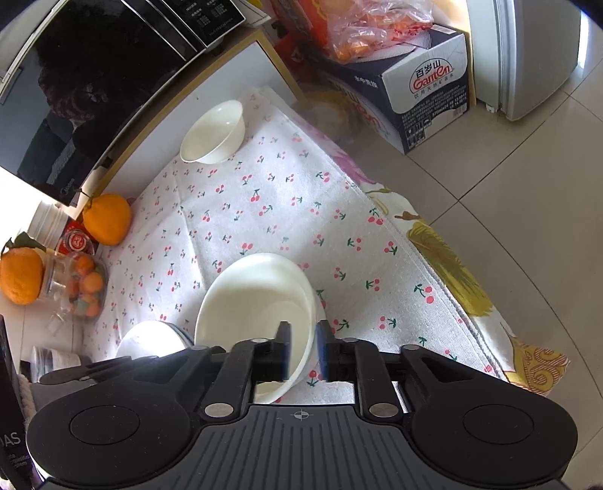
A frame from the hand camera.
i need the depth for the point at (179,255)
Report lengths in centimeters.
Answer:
35.1cm
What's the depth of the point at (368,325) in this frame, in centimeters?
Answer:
21.4cm
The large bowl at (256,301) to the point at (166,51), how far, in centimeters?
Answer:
38.9cm
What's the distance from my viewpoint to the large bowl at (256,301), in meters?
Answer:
0.208m
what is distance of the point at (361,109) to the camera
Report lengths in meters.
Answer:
0.614m
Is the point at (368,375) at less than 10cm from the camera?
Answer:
Yes
